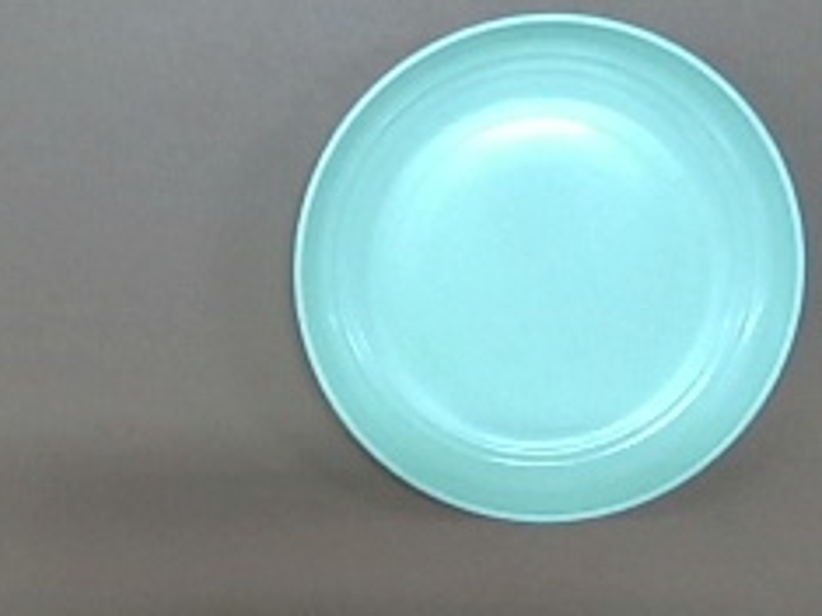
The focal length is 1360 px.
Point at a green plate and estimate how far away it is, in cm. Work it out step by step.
Pixel: (547, 239)
Opposite edges: (295, 267), (802, 267)
Apparent size = 802 - 295 = 507 px
True size ≈ 19.6 cm
Distance from the camera = focal length * true size / apparent size = 1360 * 19.6 / 507 = 52.6 cm
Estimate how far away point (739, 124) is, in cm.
51.7
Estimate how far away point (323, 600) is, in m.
0.565
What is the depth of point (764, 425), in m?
0.555
